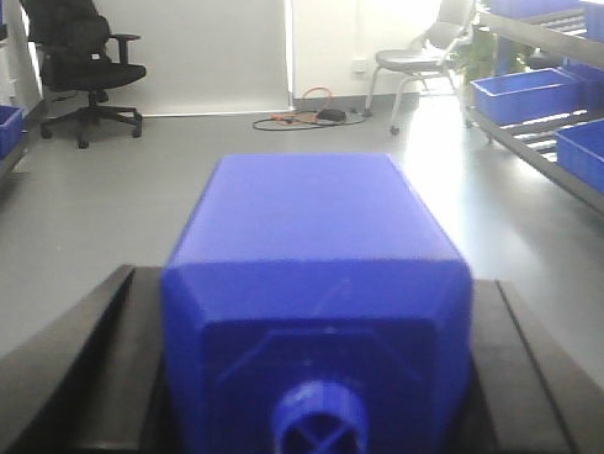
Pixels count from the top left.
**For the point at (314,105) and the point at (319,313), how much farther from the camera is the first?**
~421 cm.

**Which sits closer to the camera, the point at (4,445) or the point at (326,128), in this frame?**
The point at (4,445).

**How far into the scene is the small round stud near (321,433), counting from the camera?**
~8 cm.

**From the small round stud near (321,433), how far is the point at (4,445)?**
~3 cm.

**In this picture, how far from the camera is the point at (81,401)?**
~8 cm.

